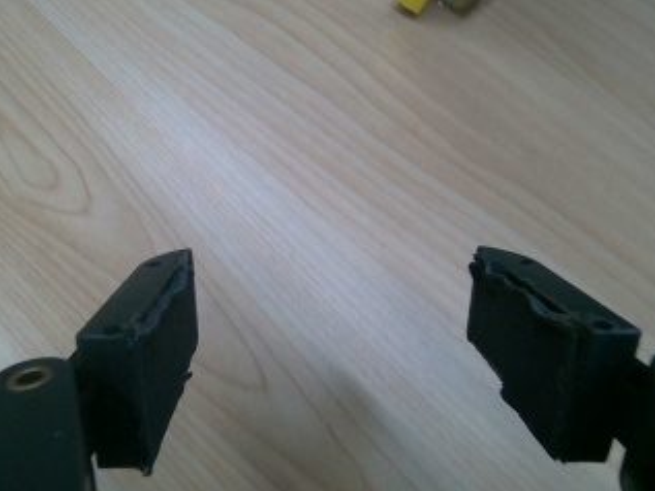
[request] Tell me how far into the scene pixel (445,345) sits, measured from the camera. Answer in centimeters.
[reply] 14.3
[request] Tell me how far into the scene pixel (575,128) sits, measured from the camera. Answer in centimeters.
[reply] 21.1
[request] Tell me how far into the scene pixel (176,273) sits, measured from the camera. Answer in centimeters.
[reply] 8.5
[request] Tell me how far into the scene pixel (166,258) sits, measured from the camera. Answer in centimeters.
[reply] 9.0
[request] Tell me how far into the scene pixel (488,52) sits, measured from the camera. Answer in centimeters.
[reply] 22.3
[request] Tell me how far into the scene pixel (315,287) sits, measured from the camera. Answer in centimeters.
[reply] 14.1
